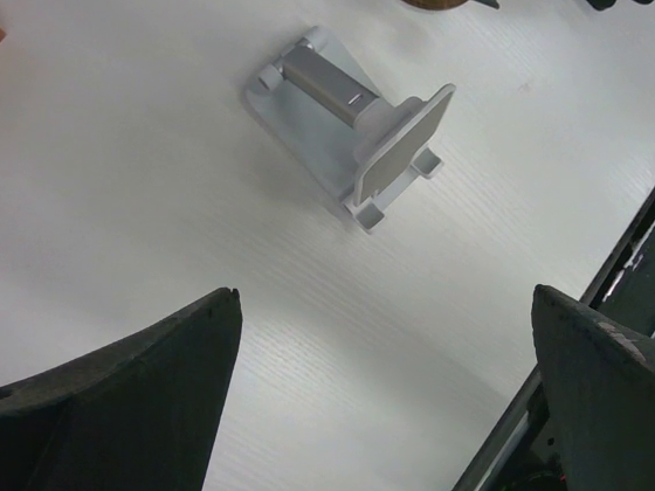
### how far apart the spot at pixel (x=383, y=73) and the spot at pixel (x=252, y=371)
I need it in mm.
about 204mm

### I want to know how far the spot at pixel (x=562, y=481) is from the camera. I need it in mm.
about 354mm

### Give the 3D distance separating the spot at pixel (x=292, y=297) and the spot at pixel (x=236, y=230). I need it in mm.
about 54mm

